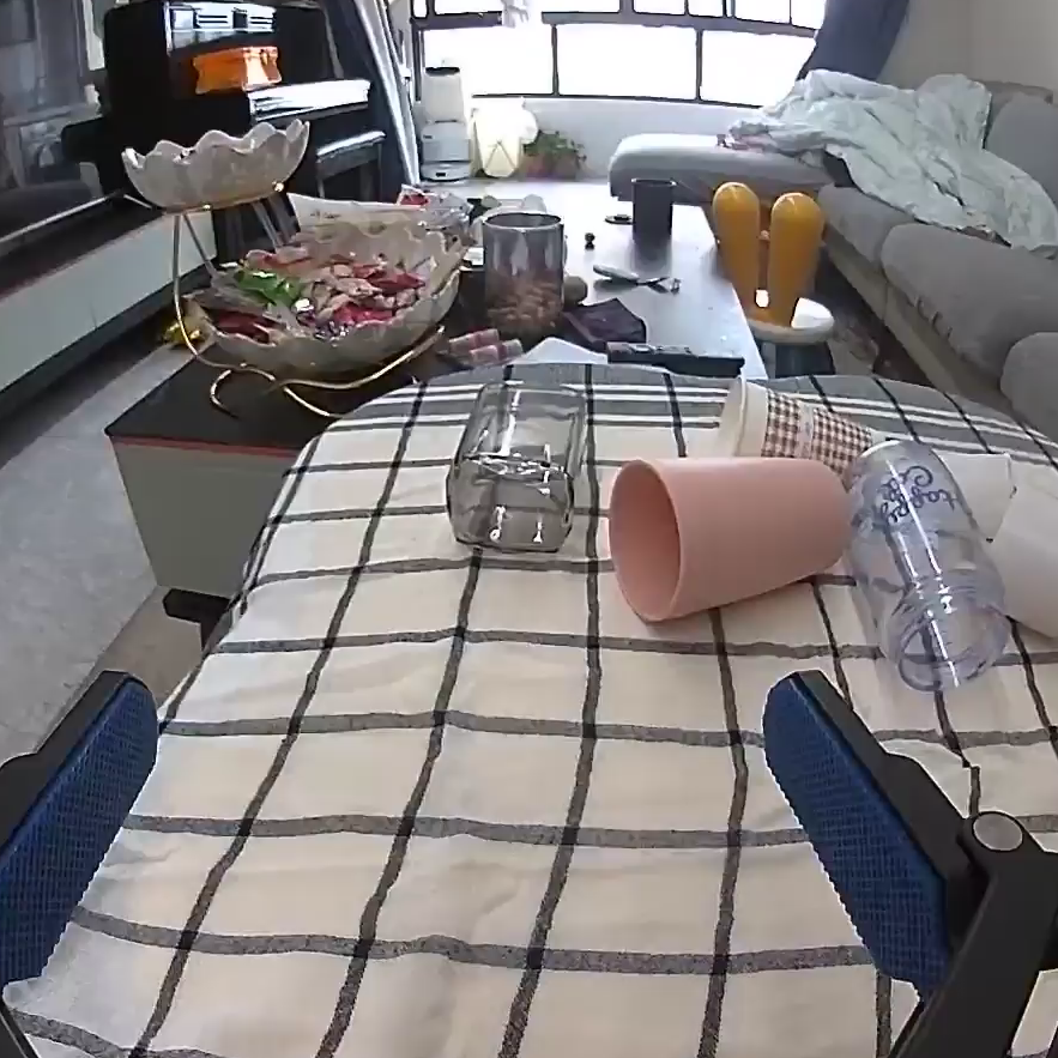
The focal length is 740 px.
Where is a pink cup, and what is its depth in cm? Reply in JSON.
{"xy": [697, 533], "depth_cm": 29.7}
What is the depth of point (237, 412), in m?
0.74
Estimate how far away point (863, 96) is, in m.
2.21
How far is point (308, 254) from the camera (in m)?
0.86
